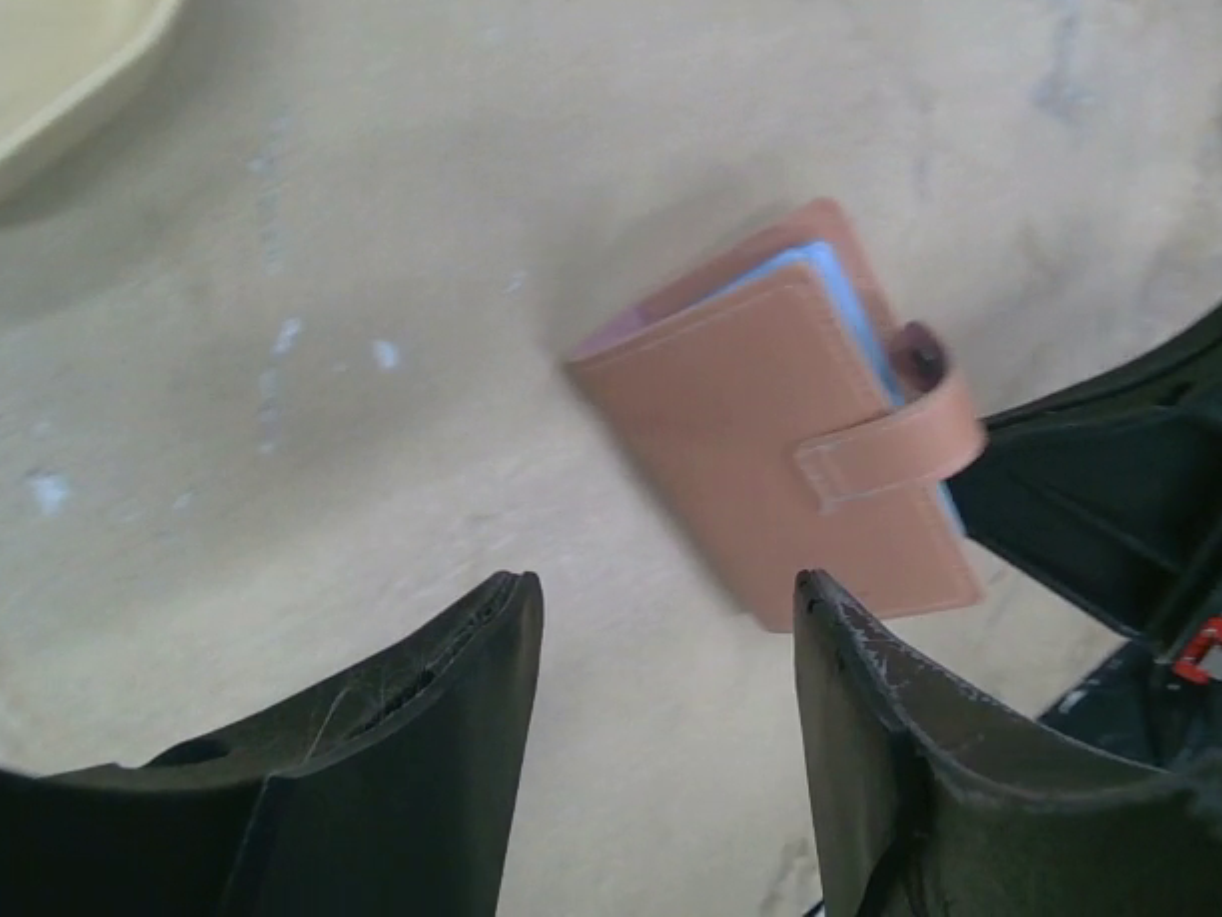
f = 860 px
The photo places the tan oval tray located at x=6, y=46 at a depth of 15 centimeters.
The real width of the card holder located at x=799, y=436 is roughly 9 centimeters.
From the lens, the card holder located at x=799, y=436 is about 21 centimeters away.
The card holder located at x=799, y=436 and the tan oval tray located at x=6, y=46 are 18 centimeters apart.
